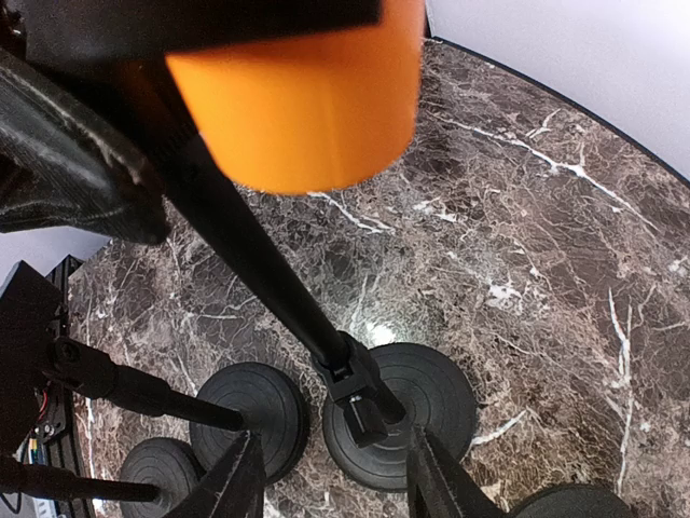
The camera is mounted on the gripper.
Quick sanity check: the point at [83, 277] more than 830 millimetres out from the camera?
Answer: nope
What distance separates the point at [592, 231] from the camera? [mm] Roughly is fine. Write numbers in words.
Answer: two hundred seventy-two millimetres
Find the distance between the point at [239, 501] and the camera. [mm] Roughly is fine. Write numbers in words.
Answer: seventy-two millimetres
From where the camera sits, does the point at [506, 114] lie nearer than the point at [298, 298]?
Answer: nope
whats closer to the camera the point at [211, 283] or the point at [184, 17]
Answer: the point at [184, 17]
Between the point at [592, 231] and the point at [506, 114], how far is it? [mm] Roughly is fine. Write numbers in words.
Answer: one hundred seventy-seven millimetres
